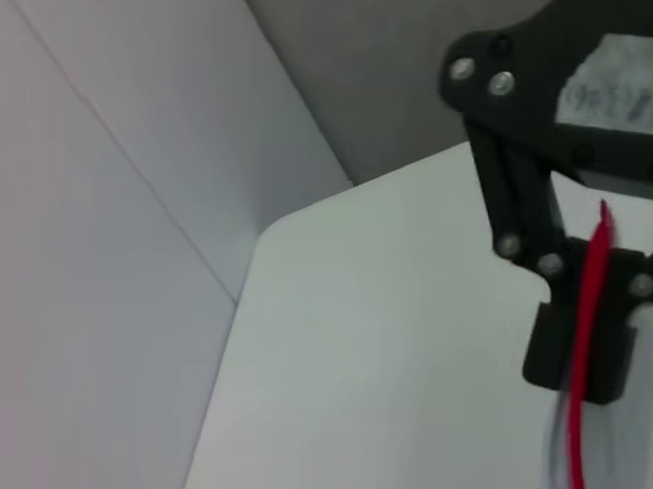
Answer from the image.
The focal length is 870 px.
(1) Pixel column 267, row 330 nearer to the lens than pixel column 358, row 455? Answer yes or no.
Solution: No.
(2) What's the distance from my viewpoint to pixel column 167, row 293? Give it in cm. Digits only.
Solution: 61.3
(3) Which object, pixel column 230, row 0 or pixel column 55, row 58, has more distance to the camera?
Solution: pixel column 230, row 0
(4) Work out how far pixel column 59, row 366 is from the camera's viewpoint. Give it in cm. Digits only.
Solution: 48.9
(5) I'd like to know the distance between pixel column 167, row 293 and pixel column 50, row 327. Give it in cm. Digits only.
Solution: 13.0
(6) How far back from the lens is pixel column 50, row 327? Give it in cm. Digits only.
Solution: 49.0
